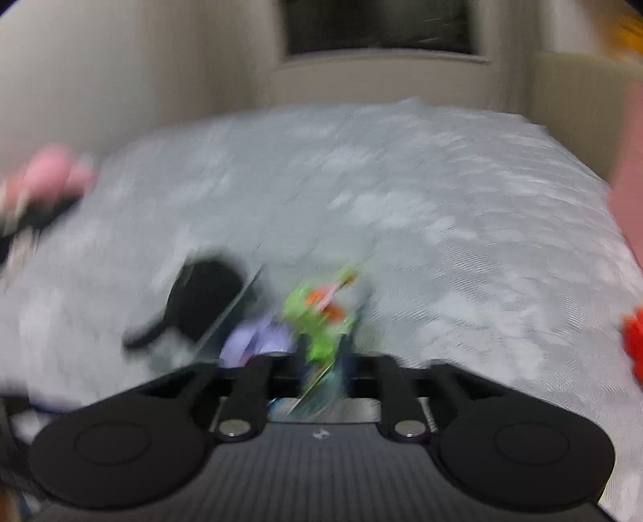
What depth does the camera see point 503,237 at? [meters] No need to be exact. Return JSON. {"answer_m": 0.33}
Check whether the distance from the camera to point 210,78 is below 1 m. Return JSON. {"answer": false}
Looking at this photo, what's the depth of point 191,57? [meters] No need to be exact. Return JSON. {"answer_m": 1.53}
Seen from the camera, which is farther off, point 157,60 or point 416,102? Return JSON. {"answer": "point 157,60"}
